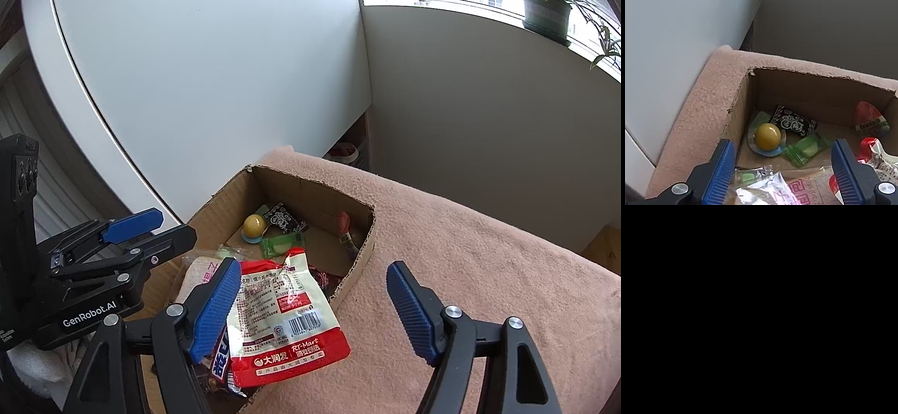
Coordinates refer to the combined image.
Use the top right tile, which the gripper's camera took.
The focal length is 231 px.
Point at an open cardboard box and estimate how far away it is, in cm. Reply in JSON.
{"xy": [825, 81], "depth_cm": 23.2}
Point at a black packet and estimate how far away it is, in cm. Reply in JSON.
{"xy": [793, 122], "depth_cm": 24.2}
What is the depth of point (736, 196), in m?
0.15
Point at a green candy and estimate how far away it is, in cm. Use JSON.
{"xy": [806, 150], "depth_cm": 22.6}
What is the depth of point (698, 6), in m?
0.27
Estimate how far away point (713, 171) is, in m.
0.09
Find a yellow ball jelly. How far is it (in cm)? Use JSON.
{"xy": [768, 135], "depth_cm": 21.9}
